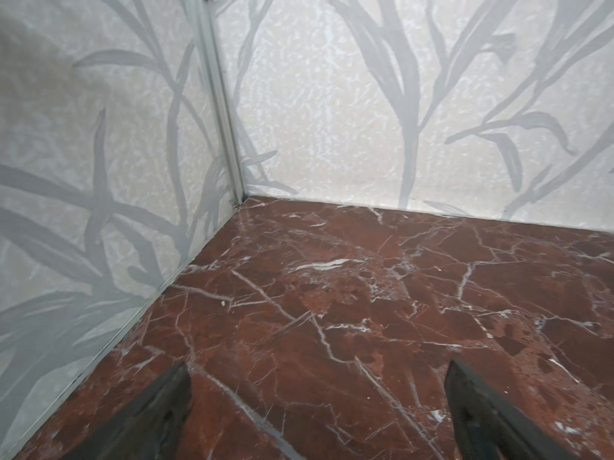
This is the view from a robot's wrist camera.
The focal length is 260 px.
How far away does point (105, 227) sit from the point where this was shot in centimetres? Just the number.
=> 36.7
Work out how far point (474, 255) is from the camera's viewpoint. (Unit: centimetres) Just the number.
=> 41.2
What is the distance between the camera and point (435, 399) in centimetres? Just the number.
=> 25.4
